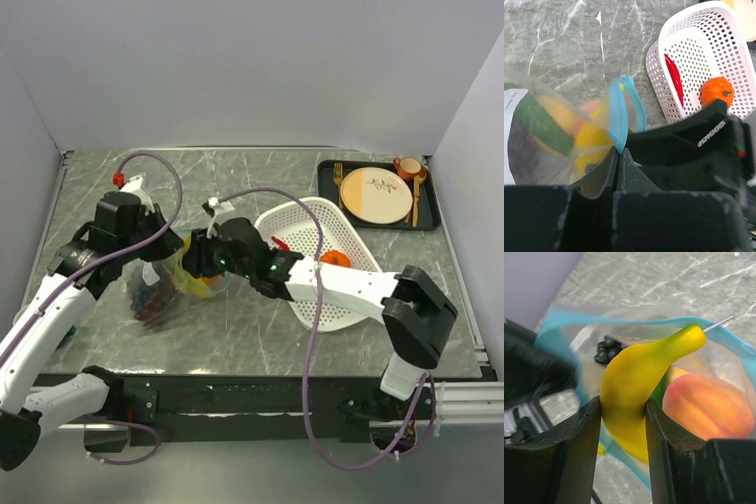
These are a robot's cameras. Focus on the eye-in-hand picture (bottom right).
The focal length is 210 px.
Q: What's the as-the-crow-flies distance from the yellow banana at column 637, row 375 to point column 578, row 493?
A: 68 mm
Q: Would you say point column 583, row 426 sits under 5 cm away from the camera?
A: No
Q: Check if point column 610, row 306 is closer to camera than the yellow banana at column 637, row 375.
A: No
